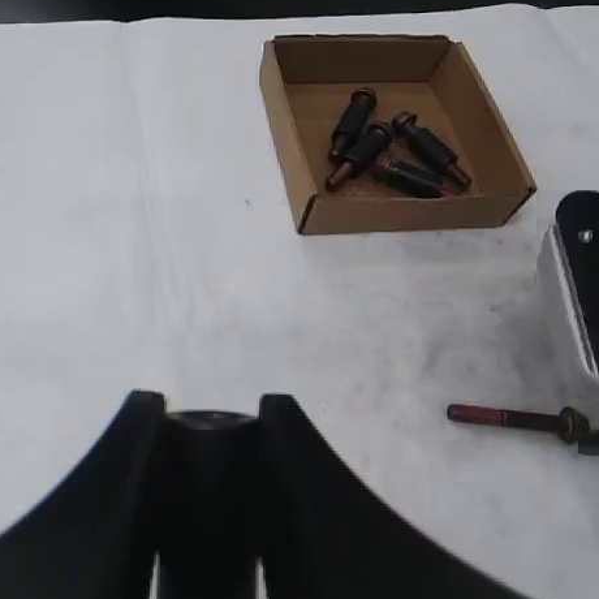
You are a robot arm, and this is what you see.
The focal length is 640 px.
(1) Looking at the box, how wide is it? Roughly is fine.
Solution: 16 cm
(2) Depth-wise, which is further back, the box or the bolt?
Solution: the box
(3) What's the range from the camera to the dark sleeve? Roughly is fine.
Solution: 10 cm
